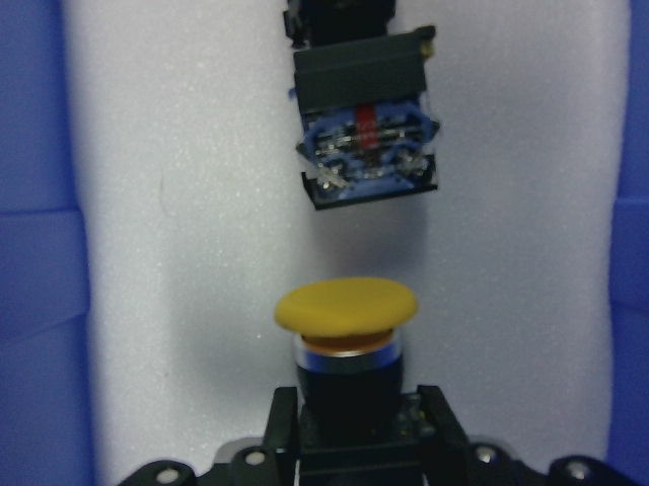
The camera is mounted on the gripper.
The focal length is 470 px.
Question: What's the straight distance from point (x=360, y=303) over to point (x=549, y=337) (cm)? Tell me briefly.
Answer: 7.2 cm or so.

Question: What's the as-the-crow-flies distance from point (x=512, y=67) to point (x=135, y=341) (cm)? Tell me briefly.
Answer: Just about 15.0 cm.

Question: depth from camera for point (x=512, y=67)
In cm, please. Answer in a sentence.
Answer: Its depth is about 14.7 cm.

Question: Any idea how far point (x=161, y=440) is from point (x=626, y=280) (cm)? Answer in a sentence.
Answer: I'd say 15.9 cm.

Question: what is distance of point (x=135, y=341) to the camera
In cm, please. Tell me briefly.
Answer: Estimated at 15.5 cm.

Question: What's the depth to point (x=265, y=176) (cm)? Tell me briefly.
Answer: Around 15.0 cm.

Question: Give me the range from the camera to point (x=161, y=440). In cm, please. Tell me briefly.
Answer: 15.8 cm or so.

